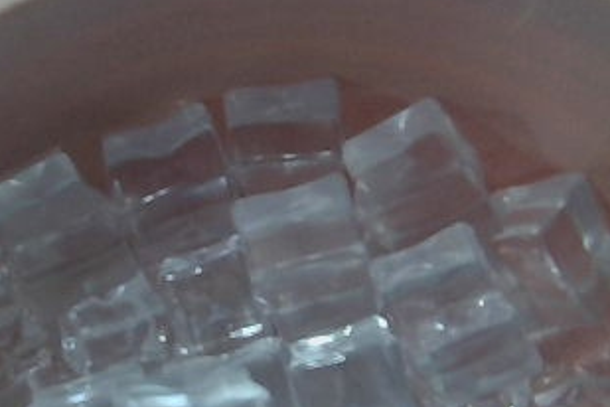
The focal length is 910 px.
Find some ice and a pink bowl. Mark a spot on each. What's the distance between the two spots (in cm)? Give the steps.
Ice: at (415, 170), depth ≈ 17.7 cm
Pink bowl: at (569, 66), depth ≈ 14.8 cm
Offset across the image ≈ 2.3 cm
Depth offset = 17.7 − 14.8 = 2.9 cm
Total distance = √(offset across the image² + depth offset²) = √(2.3² + 2.9²) = 3.7 cm
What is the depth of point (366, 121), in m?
0.182
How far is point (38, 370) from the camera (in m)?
0.183
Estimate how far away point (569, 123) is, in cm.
16.3
